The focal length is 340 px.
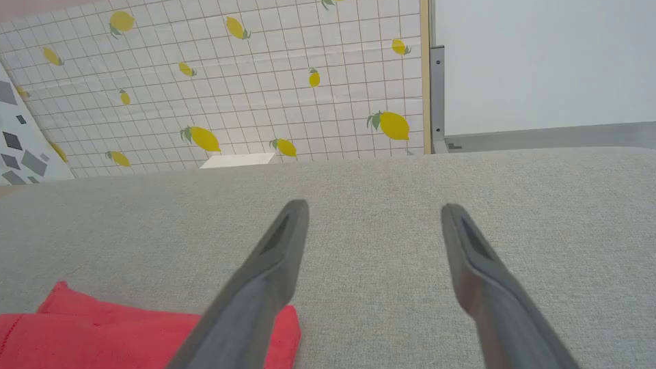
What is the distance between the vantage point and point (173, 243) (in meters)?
0.370

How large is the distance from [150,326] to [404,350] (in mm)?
189

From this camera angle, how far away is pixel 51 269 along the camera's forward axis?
37.4cm

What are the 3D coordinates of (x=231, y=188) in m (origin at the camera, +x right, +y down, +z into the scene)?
(-0.123, 0.006, 0.457)

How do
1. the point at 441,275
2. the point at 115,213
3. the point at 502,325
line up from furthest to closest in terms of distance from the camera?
1. the point at 115,213
2. the point at 441,275
3. the point at 502,325

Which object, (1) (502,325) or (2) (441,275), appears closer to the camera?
(1) (502,325)

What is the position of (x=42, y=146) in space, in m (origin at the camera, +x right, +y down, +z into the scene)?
(-1.004, -0.134, 1.264)

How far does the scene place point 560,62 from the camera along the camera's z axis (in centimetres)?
93.1

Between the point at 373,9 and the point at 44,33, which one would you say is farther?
the point at 44,33

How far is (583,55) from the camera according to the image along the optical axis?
90.8 centimetres

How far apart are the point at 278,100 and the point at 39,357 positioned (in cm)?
82.1

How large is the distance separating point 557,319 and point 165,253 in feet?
1.152

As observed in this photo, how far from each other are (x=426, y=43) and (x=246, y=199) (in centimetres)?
64.2

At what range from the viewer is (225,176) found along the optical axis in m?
0.498

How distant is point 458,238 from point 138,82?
1162mm

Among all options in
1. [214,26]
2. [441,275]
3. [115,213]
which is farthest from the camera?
[214,26]

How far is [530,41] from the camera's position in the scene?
36.20 inches

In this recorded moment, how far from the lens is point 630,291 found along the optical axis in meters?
0.222

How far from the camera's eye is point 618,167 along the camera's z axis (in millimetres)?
356

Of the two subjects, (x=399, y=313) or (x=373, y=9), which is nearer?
(x=399, y=313)

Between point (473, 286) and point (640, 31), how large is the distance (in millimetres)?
1230

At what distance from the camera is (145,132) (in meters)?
1.139

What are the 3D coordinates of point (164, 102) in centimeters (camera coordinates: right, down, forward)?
(-48.9, -24.8, 106.3)
